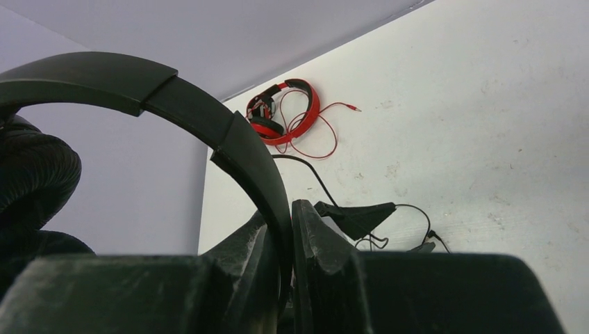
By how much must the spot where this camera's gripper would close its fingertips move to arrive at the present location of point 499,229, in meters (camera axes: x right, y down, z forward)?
(0.317, 0.077, 0.303)

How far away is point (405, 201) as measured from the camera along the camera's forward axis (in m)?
0.55

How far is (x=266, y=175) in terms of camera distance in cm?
10.0

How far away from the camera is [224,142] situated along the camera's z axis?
84 mm

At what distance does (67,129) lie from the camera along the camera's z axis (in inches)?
27.70

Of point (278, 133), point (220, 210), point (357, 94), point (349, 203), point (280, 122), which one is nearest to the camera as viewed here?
point (349, 203)

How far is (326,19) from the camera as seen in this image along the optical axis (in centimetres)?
69.0

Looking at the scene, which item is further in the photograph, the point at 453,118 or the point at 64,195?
the point at 453,118

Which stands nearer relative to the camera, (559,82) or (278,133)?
(559,82)

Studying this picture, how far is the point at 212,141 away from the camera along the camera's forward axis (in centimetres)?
8.2

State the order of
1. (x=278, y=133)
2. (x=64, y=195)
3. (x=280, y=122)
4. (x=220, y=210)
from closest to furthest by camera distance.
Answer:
(x=64, y=195) < (x=278, y=133) < (x=280, y=122) < (x=220, y=210)

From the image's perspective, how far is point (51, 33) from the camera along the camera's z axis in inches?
28.53

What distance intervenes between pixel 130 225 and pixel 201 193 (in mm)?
243

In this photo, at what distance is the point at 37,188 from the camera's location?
5.04 inches

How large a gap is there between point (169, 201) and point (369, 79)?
63.7 cm

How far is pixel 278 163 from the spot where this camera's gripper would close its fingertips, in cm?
63.0

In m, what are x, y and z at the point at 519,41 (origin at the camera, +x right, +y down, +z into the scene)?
(0.388, -0.213, 0.509)

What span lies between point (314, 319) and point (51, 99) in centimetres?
8.4

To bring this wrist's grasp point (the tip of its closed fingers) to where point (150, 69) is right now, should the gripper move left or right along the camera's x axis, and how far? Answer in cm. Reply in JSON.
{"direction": "left", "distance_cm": 3.8}

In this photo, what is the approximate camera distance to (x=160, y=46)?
77.6 centimetres

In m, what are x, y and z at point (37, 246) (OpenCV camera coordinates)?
(-0.135, 0.042, 0.158)

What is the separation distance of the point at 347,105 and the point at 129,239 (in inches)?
25.03

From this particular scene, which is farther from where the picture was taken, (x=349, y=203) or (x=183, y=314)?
(x=349, y=203)

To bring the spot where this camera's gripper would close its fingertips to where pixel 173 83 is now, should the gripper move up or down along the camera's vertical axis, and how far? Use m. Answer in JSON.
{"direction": "up", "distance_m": 0.042}

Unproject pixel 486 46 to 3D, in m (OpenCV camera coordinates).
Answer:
(0.352, -0.217, 0.539)

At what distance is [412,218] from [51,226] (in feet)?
2.43

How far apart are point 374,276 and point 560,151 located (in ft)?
1.82
